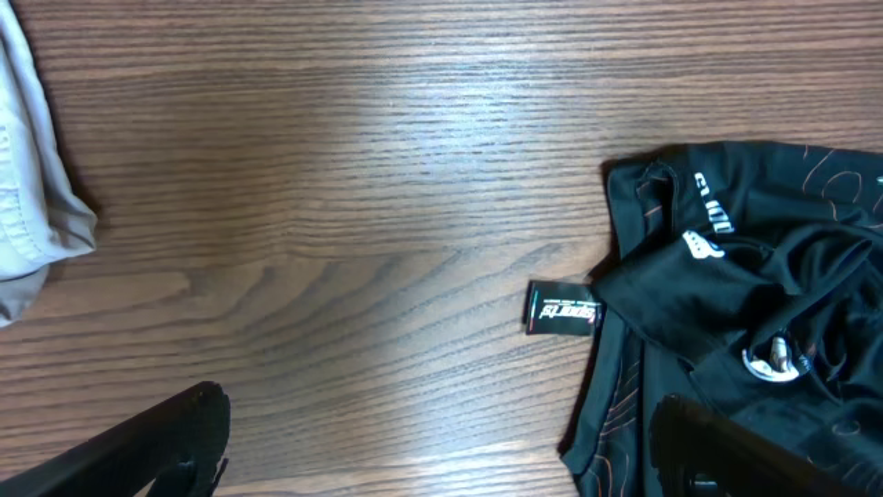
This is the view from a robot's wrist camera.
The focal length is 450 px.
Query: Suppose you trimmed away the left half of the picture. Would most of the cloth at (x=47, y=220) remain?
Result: no
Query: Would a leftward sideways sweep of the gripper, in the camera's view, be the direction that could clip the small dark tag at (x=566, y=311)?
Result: no
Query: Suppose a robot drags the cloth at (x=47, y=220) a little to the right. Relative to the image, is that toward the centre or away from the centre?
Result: toward the centre
